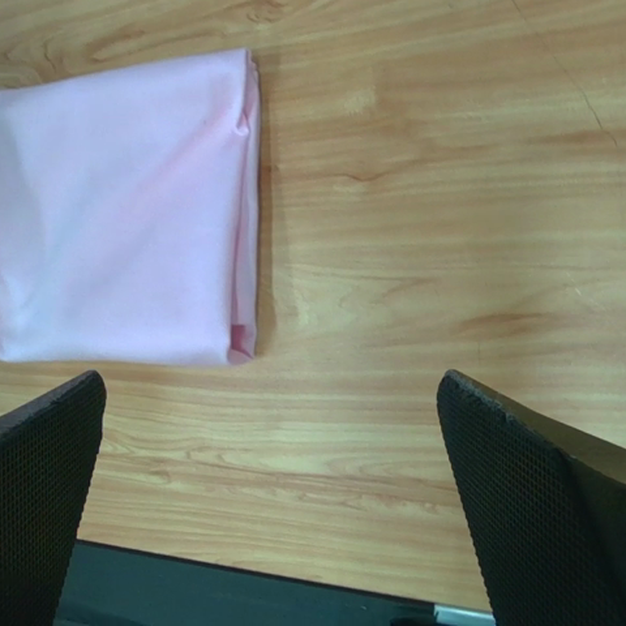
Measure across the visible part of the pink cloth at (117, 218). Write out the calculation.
Actual size ≈ 18.4 cm
Opposite edges: (102, 74), (133, 360)
Apparent size = sqrt((133 - 102)^2 + (360 - 74)^2) = 288 px
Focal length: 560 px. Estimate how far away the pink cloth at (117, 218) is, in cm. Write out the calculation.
Distance = focal length * actual size / apparent size = 560 * 18.4 / 288 = 35.8 cm
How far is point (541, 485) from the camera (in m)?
0.091
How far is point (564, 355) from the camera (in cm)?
29.3
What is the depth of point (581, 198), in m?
0.286
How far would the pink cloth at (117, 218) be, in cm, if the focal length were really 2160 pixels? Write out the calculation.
Distance = focal length * actual size / apparent size = 2160 * 18.4 / 288 = 138.0 cm
